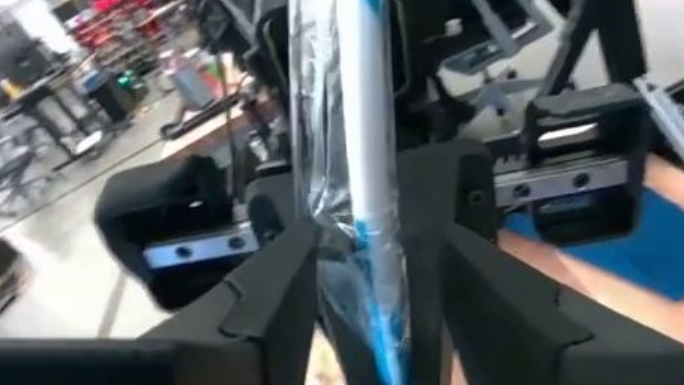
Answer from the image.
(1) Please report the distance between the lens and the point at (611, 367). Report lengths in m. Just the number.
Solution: 0.052
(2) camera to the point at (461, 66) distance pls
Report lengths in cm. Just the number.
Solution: 207.6
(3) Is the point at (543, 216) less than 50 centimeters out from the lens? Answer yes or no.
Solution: Yes
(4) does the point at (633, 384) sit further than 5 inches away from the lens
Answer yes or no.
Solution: No
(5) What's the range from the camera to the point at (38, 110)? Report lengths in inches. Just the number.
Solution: 198.7
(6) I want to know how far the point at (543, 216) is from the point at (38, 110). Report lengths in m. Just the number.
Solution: 5.941
